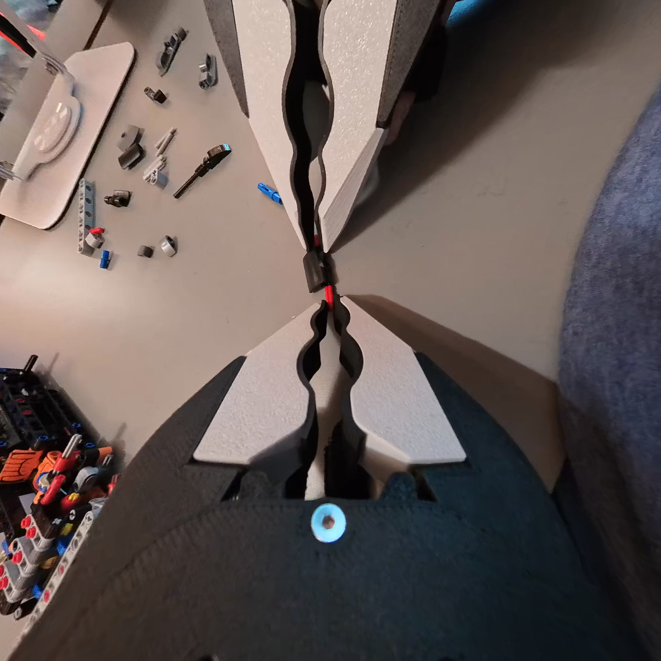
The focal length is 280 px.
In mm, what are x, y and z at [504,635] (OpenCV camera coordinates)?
(24, 42, 38)

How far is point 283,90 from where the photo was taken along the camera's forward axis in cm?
11.3

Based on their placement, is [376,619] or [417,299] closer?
[376,619]

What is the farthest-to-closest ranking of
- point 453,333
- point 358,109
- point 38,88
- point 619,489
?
1. point 38,88
2. point 453,333
3. point 358,109
4. point 619,489

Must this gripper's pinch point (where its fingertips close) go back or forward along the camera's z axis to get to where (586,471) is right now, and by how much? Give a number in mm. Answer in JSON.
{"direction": "back", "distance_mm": 57}

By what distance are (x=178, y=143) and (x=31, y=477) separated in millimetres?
280

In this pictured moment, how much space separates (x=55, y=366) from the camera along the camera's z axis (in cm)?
24.1

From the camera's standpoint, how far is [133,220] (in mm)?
242

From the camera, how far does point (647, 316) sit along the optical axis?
84 millimetres

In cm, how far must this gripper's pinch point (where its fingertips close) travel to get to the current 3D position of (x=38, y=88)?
57.7

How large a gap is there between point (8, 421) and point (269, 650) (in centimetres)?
28.1

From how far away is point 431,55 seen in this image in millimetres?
113

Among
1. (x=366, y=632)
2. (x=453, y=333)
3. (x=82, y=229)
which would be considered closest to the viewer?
(x=366, y=632)

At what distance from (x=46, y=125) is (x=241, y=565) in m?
0.501

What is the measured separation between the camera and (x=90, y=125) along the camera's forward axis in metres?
0.300

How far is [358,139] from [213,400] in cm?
11.2

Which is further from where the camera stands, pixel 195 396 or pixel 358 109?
pixel 358 109

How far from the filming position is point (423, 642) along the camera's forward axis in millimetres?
37

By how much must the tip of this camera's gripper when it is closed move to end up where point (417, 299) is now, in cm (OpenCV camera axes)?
(4.3, 0.0, -1.3)

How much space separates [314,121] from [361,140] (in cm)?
4.9

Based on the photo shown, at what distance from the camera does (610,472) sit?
87mm

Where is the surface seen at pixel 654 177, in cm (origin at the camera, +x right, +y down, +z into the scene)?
(11.5, -5.4, 9.8)

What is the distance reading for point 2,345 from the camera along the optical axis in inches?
11.13

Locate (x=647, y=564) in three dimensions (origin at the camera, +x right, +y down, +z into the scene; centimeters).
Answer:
(9.0, 6.7, 7.9)

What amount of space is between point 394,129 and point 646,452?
0.149 m

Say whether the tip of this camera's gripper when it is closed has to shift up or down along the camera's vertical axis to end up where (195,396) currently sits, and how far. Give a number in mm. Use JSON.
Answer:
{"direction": "down", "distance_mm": 34}
